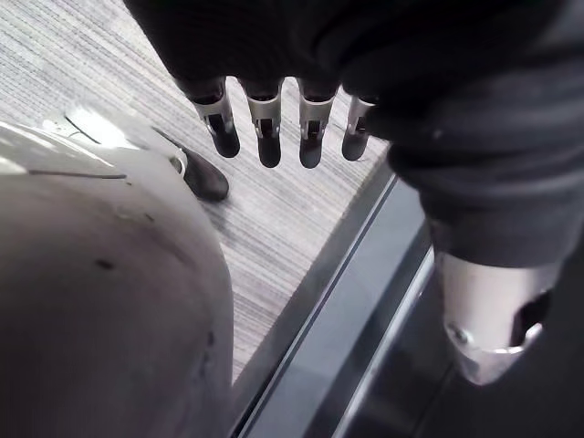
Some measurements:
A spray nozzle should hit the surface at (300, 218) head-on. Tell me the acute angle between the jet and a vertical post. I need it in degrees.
0 deg
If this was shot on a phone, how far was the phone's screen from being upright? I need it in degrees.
75 deg
